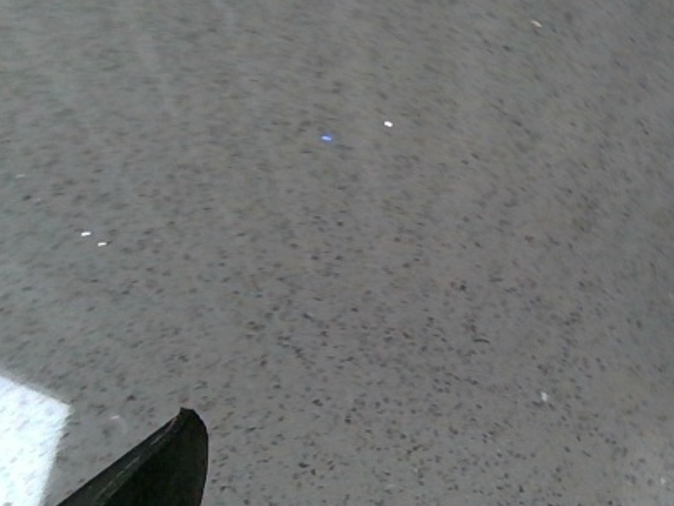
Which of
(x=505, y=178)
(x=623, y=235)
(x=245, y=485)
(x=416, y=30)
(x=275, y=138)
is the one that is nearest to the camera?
(x=245, y=485)

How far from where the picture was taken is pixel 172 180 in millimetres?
357

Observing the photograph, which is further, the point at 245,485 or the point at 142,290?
the point at 142,290

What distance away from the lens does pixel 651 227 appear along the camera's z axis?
1.025 feet

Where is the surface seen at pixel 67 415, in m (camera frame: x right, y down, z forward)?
(-0.119, 0.072, 0.304)

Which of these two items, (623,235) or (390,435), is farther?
(623,235)

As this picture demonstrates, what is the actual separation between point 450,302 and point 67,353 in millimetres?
179

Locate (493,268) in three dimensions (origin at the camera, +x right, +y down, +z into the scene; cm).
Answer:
(7.5, 0.8, 31.2)

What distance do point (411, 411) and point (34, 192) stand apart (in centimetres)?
22.8

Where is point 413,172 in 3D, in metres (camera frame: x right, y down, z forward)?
(0.040, -0.041, 0.342)

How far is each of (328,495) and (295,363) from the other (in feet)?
0.198

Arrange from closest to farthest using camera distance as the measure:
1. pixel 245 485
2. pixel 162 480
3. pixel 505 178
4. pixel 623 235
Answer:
pixel 162 480 → pixel 245 485 → pixel 623 235 → pixel 505 178

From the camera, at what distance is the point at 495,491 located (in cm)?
26.9

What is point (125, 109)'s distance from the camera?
0.383 m

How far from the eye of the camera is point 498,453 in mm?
275

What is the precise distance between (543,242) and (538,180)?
3.5 centimetres

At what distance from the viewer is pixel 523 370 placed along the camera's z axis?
28.9cm

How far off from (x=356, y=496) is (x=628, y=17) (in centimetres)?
30.4

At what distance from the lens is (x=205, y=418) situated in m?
0.295

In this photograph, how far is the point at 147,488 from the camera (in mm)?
82

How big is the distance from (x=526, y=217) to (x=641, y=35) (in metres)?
0.139

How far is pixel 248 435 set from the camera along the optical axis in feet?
0.950

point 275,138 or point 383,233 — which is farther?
point 275,138
